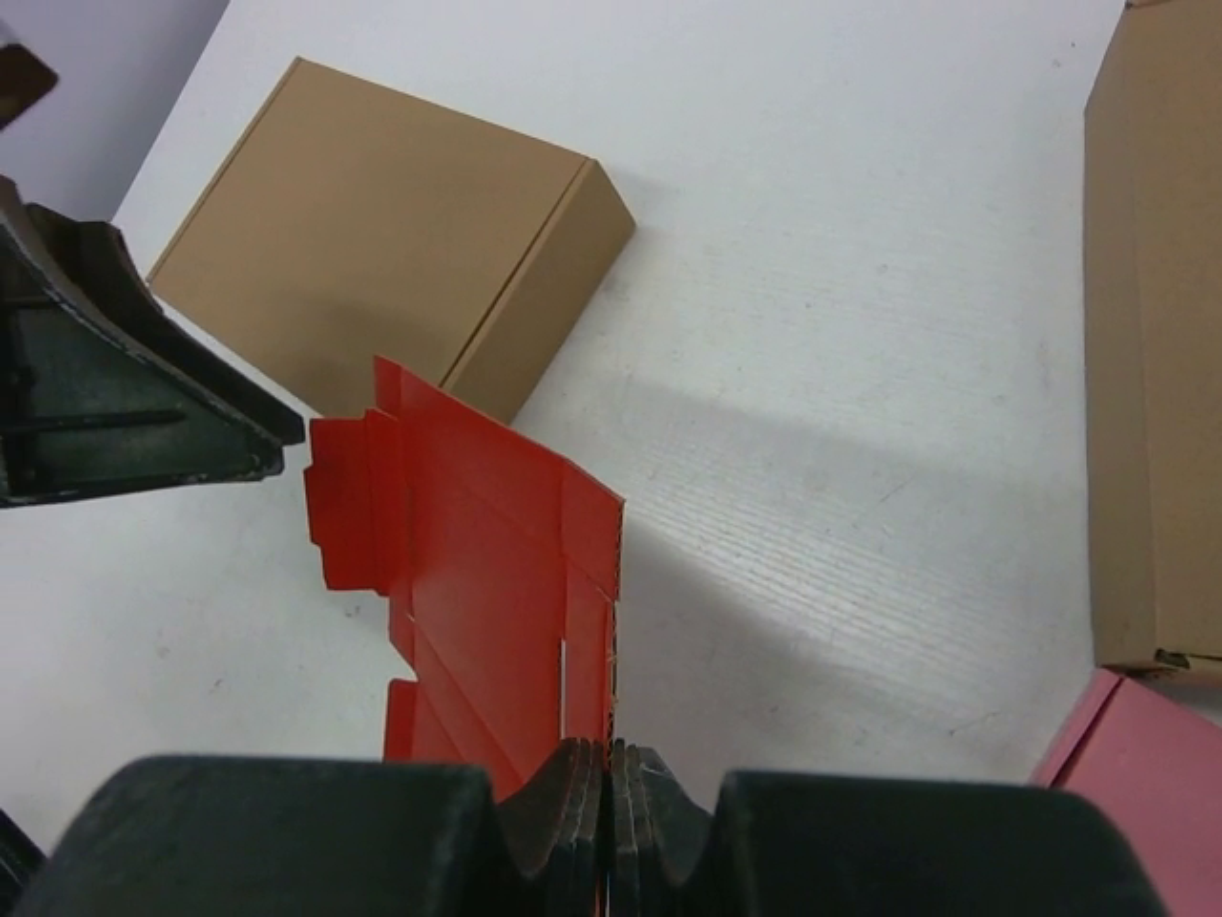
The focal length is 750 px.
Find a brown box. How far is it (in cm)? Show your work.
Pixel: (371, 220)
Edge pixels: (300, 396), (476, 119)
Span in pixels = sqrt((476 - 300)^2 + (396 - 119)^2) = 328 px
True span ≈ 17.6 cm
Depth = focal length * true span / span in pixels = 750 * 17.6 / 328 = 40.2 cm
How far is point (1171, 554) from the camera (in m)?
0.23
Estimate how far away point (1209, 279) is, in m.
0.25
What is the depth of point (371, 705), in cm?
39.6
